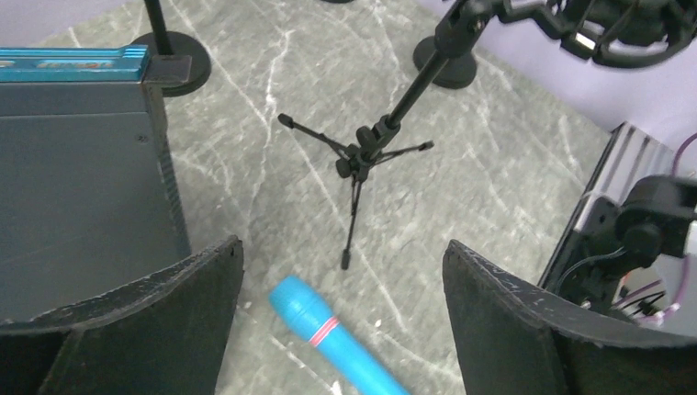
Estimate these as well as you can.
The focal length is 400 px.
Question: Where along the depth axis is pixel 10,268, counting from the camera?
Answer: About 22.6 centimeters

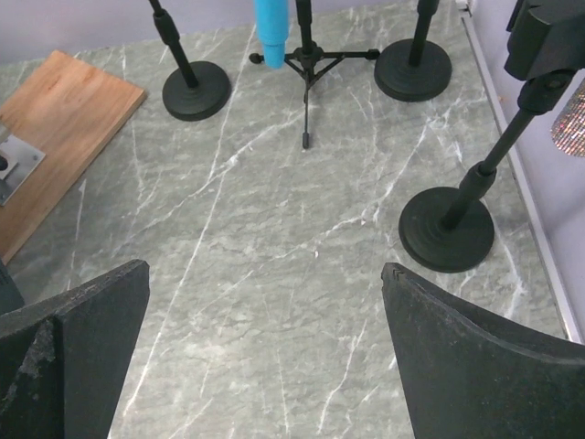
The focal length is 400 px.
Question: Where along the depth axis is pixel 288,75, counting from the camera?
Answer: About 62.2 centimeters

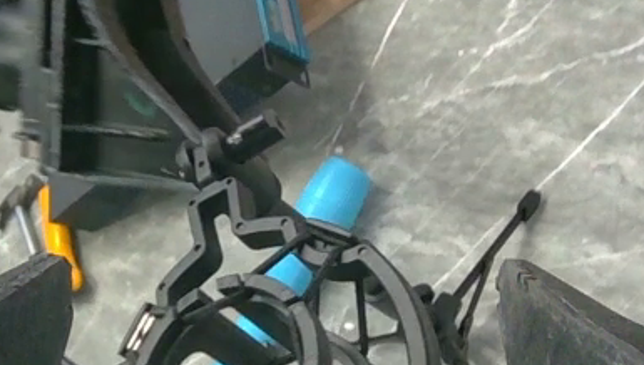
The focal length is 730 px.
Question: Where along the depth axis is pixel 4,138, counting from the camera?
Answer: About 77.9 centimeters

